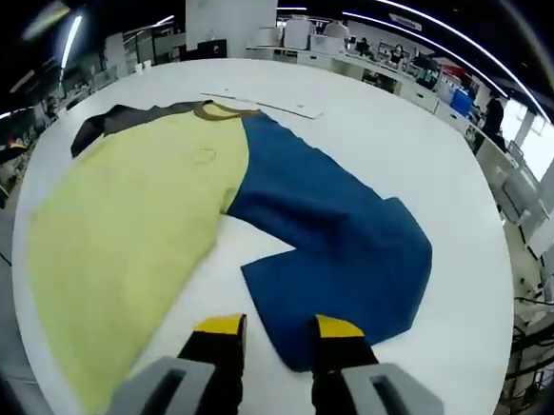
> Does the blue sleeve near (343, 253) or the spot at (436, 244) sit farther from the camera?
The spot at (436, 244).
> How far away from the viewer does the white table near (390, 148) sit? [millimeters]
290 mm.
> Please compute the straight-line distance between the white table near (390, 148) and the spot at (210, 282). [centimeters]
32.6 cm.
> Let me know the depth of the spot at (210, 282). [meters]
0.133 m.
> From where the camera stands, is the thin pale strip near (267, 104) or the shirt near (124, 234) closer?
The shirt.
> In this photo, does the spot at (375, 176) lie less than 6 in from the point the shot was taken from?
No.
